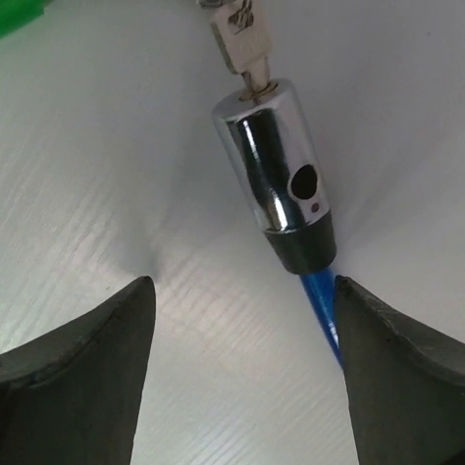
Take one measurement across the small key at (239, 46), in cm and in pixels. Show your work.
True size ≈ 1.4 cm
Edges: (221, 51), (270, 39)
Size in the image = √((270 - 221)² + (51 - 39)²) = 50 px
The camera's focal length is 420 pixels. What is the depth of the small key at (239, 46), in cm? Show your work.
Distance from the camera = focal length · true size / size in the image = 420 · 1.4 / 50 = 11.8 cm
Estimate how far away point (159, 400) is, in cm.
18.1
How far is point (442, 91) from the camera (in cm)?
14.1
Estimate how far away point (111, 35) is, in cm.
12.2
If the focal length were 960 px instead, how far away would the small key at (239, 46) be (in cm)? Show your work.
Distance from the camera = focal length · true size / size in the image = 960 · 1.4 / 50 = 26.9 cm
